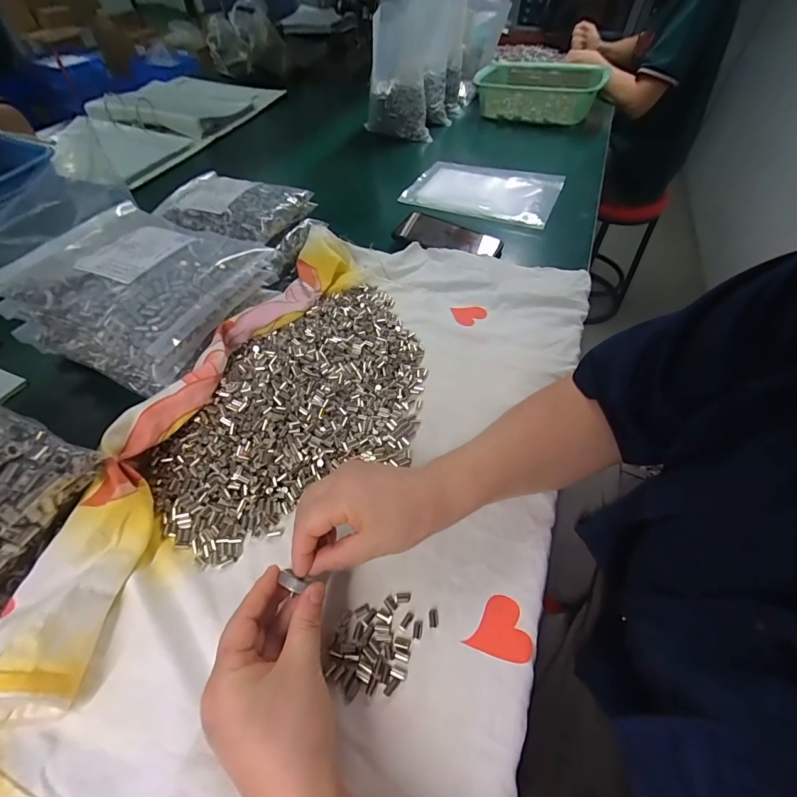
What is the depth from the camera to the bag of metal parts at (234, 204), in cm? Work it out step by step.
Opposite edges: (172, 192), (306, 217)
Actual size across the view ≈ 18.2 cm
Size in pixels = √((306 − 172)² + (217 − 192)²) = 136 px
Focal length ≈ 390 px
Depth = focal length × actual size ÷ size in pixels = 390 × 18.2 ÷ 136 = 52.2 cm
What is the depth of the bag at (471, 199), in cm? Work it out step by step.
Opposite edges: (408, 187), (554, 204)
Actual size across the view ≈ 27.2 cm
Size in pixels = √((554 − 408)² + (204 − 187)²) = 147 px
Depth = focal length × actual size ÷ size in pixels = 390 × 27.2 ÷ 147 = 72.2 cm
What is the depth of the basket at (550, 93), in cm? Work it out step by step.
Opposite edges: (473, 79), (607, 82)
Actual size across the view ≈ 33.0 cm
Size in pixels = √((607 − 473)² + (82 − 79)²) = 134 px
Depth = focal length × actual size ÷ size in pixels = 390 × 33.0 ÷ 134 = 96.0 cm
